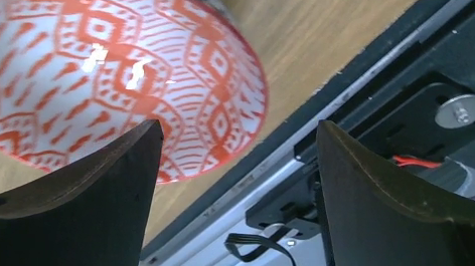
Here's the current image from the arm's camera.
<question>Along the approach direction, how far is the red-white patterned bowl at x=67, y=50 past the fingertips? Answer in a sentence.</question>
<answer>Counting only the direction the gripper points, the red-white patterned bowl at x=67, y=50 is ahead of the jaw tips by 44mm.</answer>
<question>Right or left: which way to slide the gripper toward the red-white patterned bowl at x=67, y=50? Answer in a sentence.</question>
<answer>Horizontally, the red-white patterned bowl at x=67, y=50 is offset from the gripper to the left.</answer>
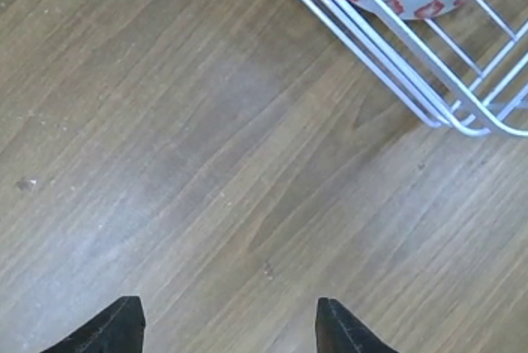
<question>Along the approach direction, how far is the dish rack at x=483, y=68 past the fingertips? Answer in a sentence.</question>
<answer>Counting only the direction the gripper points, the dish rack at x=483, y=68 is ahead of the jaw tips by 234mm.</answer>
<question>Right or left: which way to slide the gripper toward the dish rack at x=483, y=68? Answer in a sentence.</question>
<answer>Horizontally, the dish rack at x=483, y=68 is offset from the gripper to the right.</answer>
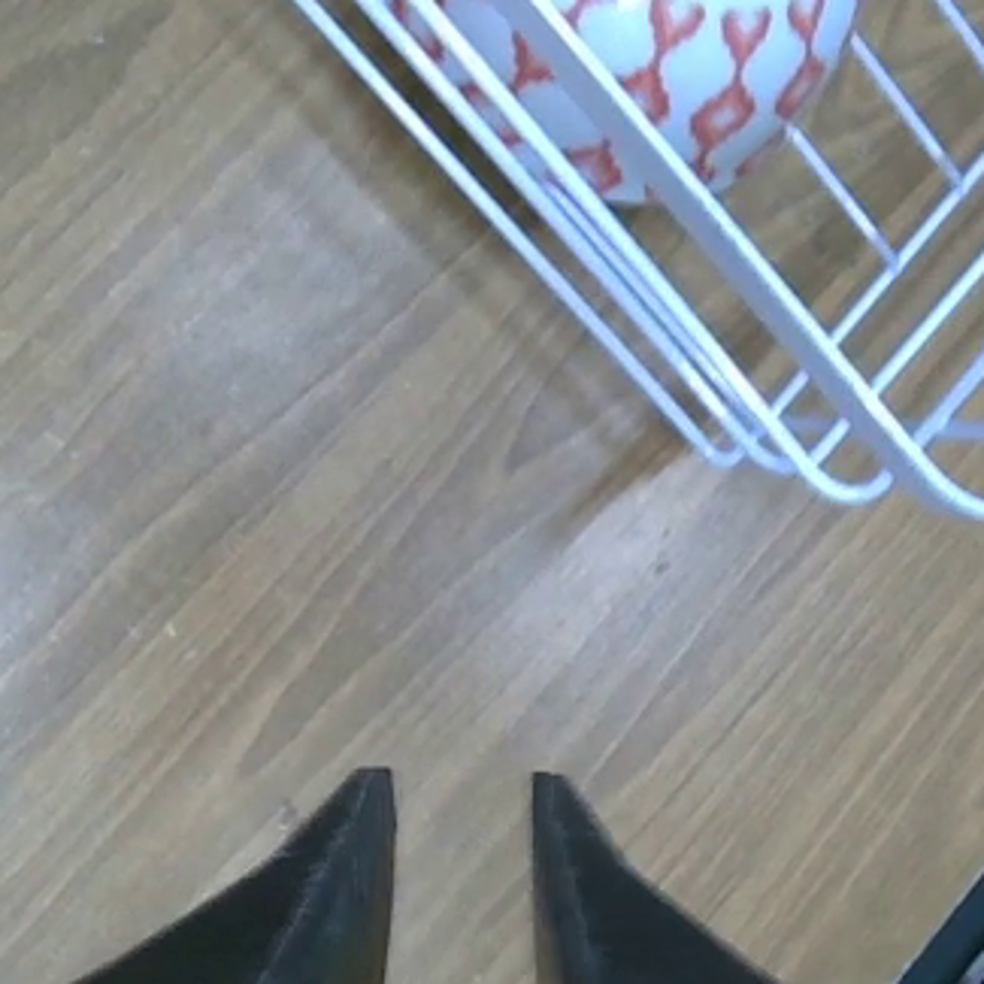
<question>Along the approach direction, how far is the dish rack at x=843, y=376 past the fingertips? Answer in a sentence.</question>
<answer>Counting only the direction the gripper points, the dish rack at x=843, y=376 is ahead of the jaw tips by 79mm.</answer>
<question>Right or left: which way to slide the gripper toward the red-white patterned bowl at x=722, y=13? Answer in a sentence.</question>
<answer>Horizontally, the red-white patterned bowl at x=722, y=13 is offset from the gripper to the right.</answer>
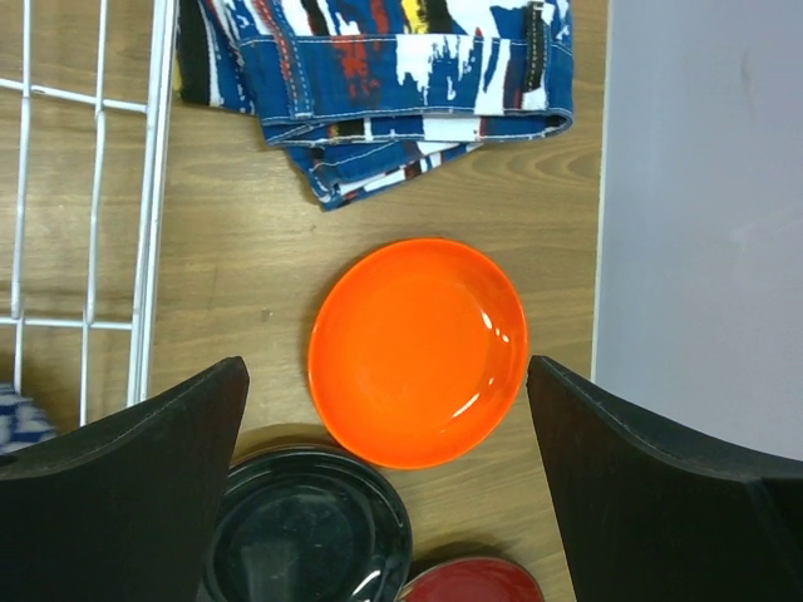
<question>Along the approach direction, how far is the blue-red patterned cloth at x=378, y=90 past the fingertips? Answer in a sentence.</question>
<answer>Counting only the direction the gripper points, the blue-red patterned cloth at x=378, y=90 is ahead of the jaw tips by 172mm.</answer>
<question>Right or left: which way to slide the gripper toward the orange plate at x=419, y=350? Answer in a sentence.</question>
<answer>Horizontally, the orange plate at x=419, y=350 is offset from the gripper to the right.</answer>
